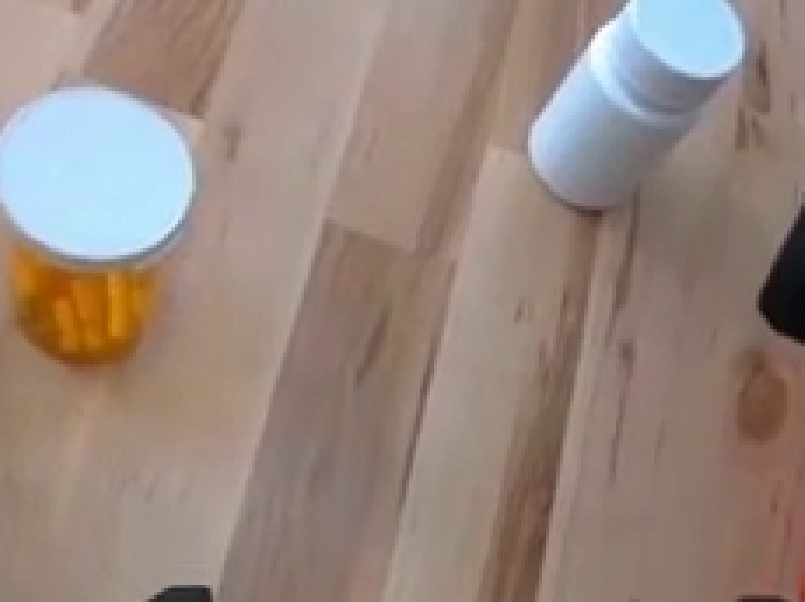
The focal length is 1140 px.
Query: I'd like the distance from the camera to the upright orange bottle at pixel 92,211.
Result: 25.2 cm
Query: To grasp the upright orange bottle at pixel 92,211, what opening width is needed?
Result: 3.8 cm
